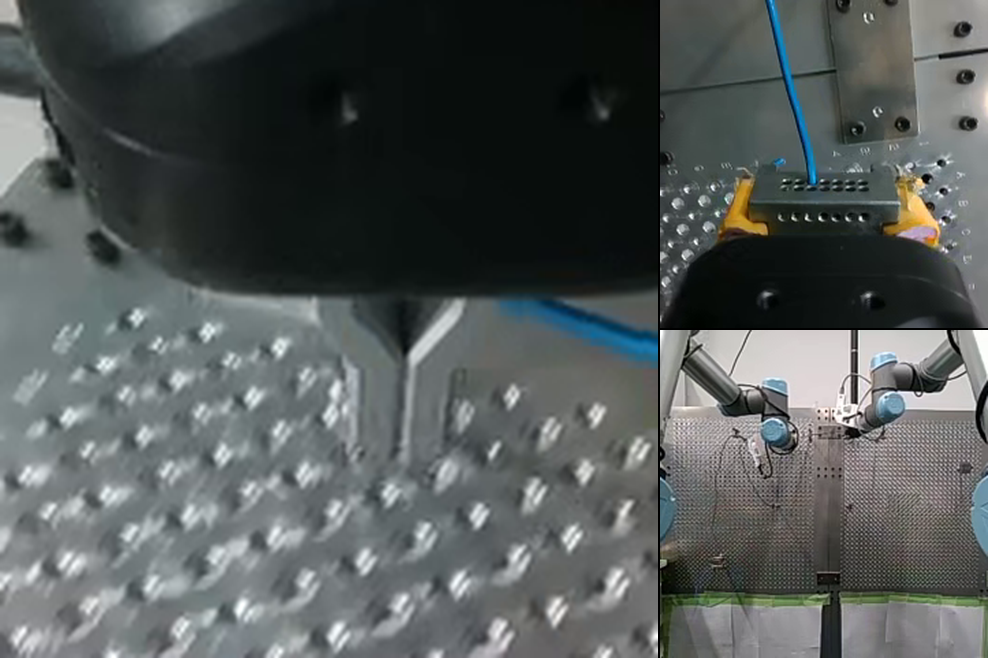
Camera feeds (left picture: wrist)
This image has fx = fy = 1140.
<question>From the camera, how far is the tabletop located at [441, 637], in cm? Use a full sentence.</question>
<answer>The tabletop located at [441, 637] sits 22.4 centimetres from the camera.</answer>
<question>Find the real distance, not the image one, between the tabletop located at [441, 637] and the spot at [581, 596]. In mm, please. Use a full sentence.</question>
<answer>The tabletop located at [441, 637] and the spot at [581, 596] are 31 millimetres apart.</answer>
